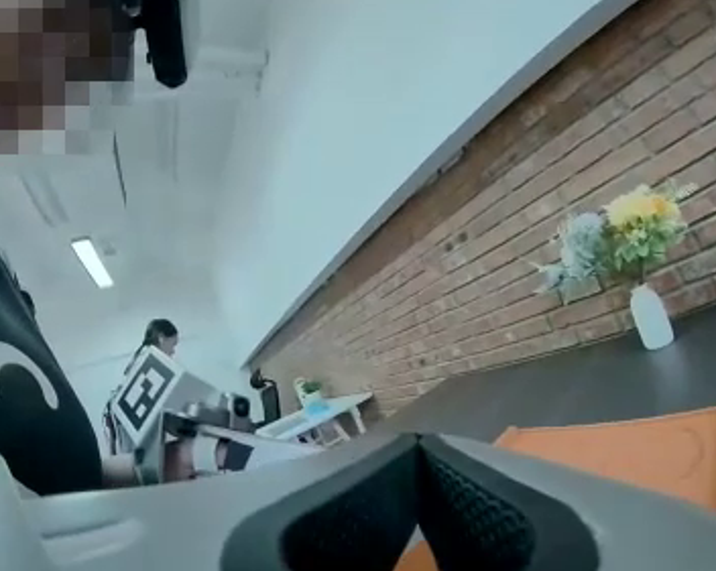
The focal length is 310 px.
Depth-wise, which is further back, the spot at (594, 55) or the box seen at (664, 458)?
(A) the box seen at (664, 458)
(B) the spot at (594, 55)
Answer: (B)
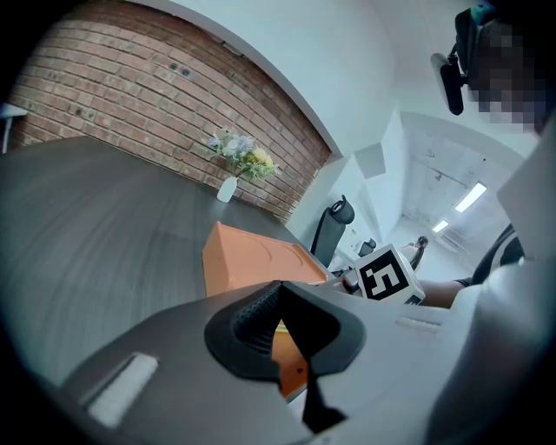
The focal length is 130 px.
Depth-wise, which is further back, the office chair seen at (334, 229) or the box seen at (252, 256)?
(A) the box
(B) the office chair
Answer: (B)
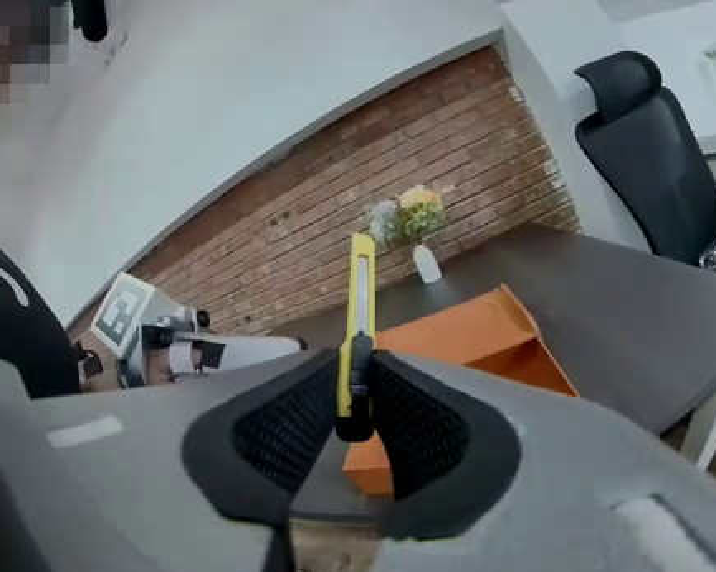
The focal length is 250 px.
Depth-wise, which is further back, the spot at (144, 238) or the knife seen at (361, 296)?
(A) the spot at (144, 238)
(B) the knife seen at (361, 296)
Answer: (A)
